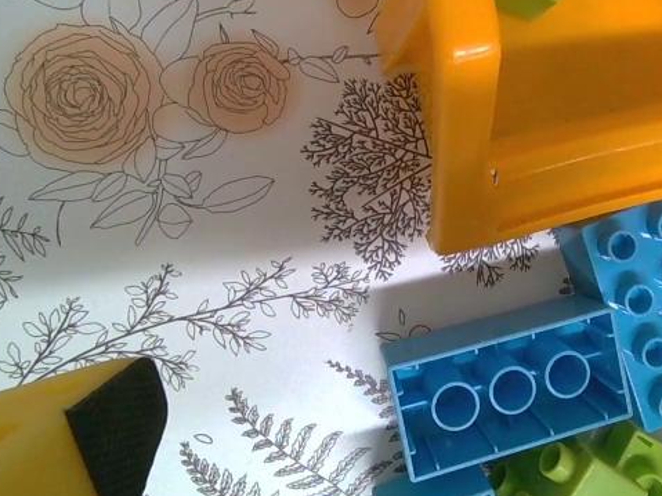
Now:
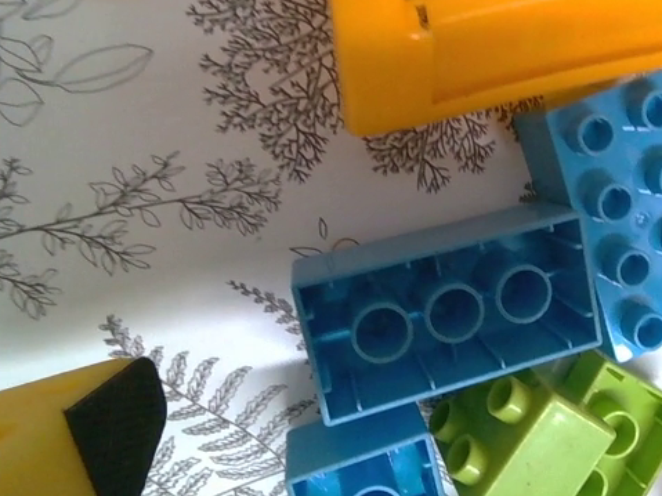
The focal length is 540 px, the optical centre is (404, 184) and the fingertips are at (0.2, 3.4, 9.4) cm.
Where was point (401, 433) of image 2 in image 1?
[471, 489]
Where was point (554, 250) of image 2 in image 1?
[591, 338]
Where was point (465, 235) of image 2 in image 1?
[519, 326]
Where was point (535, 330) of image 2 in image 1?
[577, 404]
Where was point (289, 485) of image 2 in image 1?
out of view
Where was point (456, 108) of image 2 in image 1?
[514, 233]
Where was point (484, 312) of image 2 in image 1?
[536, 389]
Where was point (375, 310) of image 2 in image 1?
[450, 387]
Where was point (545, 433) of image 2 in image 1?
[588, 492]
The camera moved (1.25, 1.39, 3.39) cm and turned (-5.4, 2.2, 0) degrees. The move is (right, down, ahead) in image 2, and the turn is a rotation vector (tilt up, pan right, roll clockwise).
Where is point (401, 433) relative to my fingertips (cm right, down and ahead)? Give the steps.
Match in image 1: (471, 489)
Lens distortion: small
Corrected for the turn = (471, 489) rotated by (5.4, -2.2, 0) degrees = (447, 424)
Disparity in x = 447 - 401 = 46 px
Pixels from centre = 447 - 404 = 43 px
Depth = (focal length * move right - pixels from centre * move ahead) / disparity = (540 * 1.25 - 43 * 3.39) / 46 = (675 - 145.77) / 46 = 529.23 / 46 = 11.5 cm
Right of the camera = (x - centre x) * depth / focal length = (401 - 404) * 11.5 / 540 = -0.1 cm
Down from the camera = (y - centre y) * depth / focal length = (433 - 184) * 11.5 / 540 = 5.3 cm
From the fingertips = (right, down, depth) - fingertips = (-0.1, 5.3, 11.5) - (0.2, 3.4, 9.4) = (-0.3, 1.9, 2.1) cm
Would the fingertips close on that exact spot? no
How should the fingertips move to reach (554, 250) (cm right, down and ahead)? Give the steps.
Match in image 1: (591, 338)
Lens distortion: small
Corrected for the turn = (591, 338) rotated by (5.4, -2.2, 0) degrees = (564, 283)
Disparity in y = 283 - 250 = 33 px
Pixels from centre = 283 - 184 = 99 px
Depth = (focal length * move down - pixels from centre * move ahead) / disparity = (540 * 1.39 - 99 * 3.39) / 33 = (750.6 - 335.61) / 33 = 414.99 / 33 = 12.6 cm
Right of the camera = (x - centre x) * depth / focal length = (554 - 404) * 12.6 / 540 = 3.5 cm
Down from the camera = (y - centre y) * depth / focal length = (250 - 184) * 12.6 / 540 = 1.5 cm
From the fingertips = (right, down, depth) - fingertips = (3.5, 1.5, 12.6) - (0.2, 3.4, 9.4) = (3.3, -1.9, 3.2) cm
Would the fingertips close on that exact spot? no
